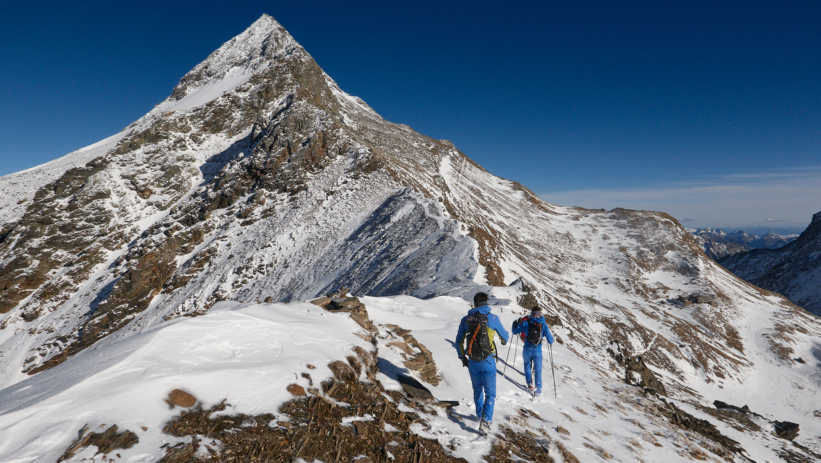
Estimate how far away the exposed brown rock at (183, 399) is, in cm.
438.7
